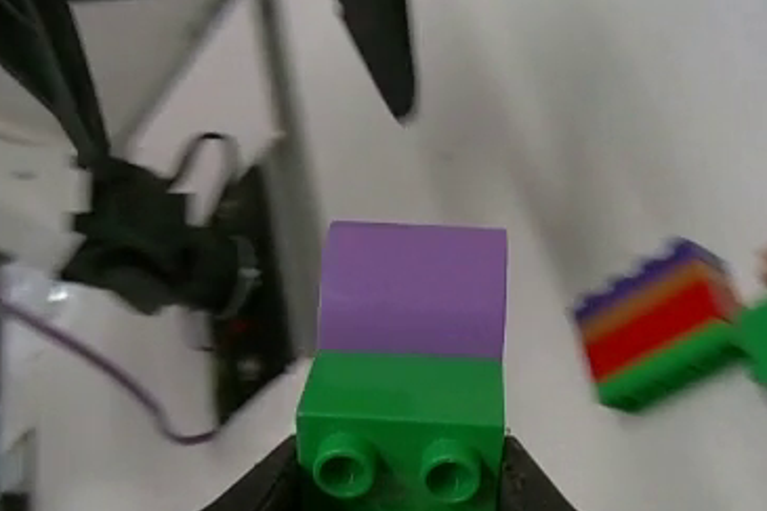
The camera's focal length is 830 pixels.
Suppose the image is rotated so its right edge becomes the top edge. Would the smaller green brick at (702, 354) be above or below the purple brick at (419, 291)?
=> above
Between the smaller green brick at (702, 354) and the purple brick at (419, 291), which has the smaller pixel column number, counting from the image's left edge: the smaller green brick at (702, 354) or the purple brick at (419, 291)?
=> the purple brick
